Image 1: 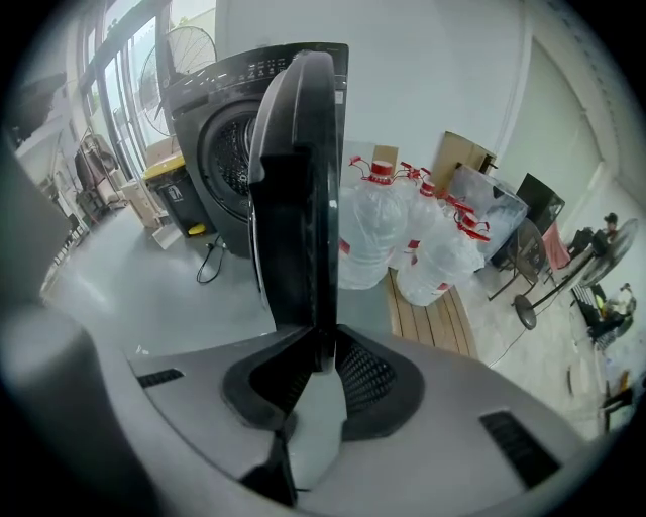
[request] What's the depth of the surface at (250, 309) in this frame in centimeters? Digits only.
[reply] 64.7
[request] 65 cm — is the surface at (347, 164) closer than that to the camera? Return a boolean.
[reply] False
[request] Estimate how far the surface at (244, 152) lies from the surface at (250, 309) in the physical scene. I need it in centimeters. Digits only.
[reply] 64.6
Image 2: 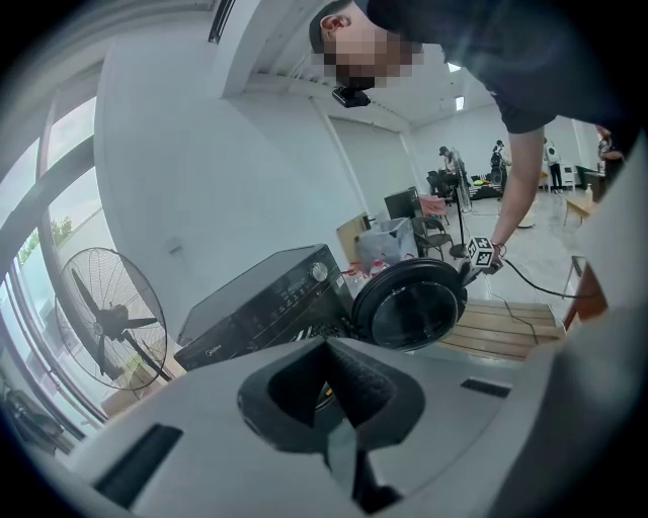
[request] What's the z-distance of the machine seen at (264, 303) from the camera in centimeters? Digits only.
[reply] 39.5
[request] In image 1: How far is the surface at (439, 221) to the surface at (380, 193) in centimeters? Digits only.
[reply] 38.9
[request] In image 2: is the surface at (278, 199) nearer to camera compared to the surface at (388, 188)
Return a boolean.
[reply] True
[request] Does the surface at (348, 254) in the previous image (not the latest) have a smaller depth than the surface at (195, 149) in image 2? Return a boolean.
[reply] True
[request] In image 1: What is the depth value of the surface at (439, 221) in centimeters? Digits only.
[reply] 59.8
